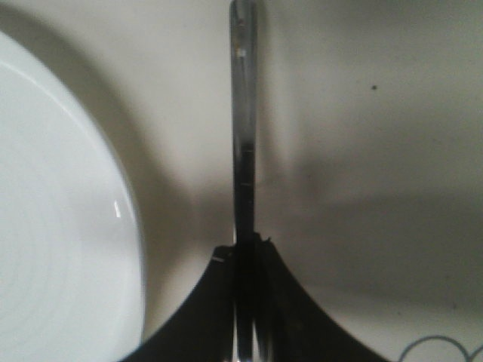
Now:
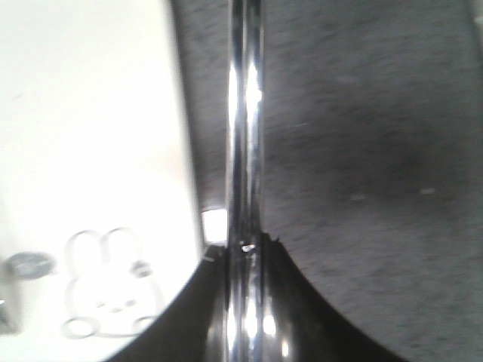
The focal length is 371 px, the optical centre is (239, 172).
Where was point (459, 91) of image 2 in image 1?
out of view
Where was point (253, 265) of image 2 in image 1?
moved
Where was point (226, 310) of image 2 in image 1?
moved
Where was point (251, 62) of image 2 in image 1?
moved
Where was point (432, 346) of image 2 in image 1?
out of view
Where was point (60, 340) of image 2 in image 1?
out of view
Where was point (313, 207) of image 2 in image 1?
out of view
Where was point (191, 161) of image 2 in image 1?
out of view
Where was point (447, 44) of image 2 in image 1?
out of view
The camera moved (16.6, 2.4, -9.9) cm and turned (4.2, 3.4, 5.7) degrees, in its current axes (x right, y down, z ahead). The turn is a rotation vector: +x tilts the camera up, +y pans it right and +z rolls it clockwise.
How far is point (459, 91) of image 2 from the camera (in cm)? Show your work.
In image 1: out of view, so can't triangulate
Estimated depth ~ 21.0 cm
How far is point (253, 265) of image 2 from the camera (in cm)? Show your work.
In image 1: it moved, so can't triangulate
Estimated depth ~ 11.2 cm
